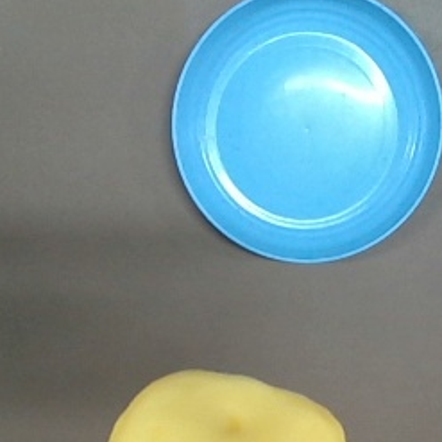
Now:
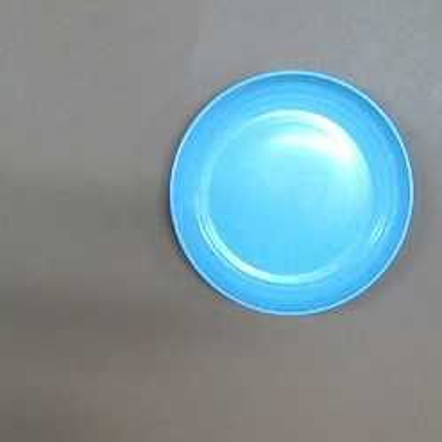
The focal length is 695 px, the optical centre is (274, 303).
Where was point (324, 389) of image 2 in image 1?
[361, 344]
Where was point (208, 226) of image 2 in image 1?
[217, 169]
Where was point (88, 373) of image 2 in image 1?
[102, 346]
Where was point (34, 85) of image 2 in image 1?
[16, 32]
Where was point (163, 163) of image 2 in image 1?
[163, 106]
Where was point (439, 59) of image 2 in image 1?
out of view
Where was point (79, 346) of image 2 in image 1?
[89, 317]
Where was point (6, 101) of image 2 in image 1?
out of view
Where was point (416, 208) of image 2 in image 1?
out of view
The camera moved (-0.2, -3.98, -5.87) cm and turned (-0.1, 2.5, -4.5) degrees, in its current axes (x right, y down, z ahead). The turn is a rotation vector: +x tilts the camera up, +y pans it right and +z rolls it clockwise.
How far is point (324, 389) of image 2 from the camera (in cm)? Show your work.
Match in image 1: (361, 344)
Lens distortion: small
With the camera's turn undone = (361, 344) rotated by (0.1, -2.5, 4.5) degrees = (327, 348)
Parallax in y = 348 - 389 = -41 px
Pixels from centre = 348 - 303 = 45 px
Depth = (focal length · move down - pixels from centre · move ahead) / parallax = (695 · (-3.98) - 45 · (-5.87)) / (-41) = (-2766.1 - (-264.15)) / (-41) = -2501.95 / (-41) = 61.0 cm
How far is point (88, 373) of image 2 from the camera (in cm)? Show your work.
Match in image 1: (102, 346)
Lens distortion: small
With the camera's turn undone = (102, 346) rotated by (0.1, -2.5, 4.5) degrees = (67, 330)
Parallax in y = 330 - 373 = -43 px
Pixels from centre = 330 - 303 = 27 px
Depth = (focal length · move down - pixels from centre · move ahead) / parallax = (695 · (-3.98) - 27 · (-5.87)) / (-43) = (-2766.1 - (-158.49)) / (-43) = -2607.61 / (-43) = 60.6 cm
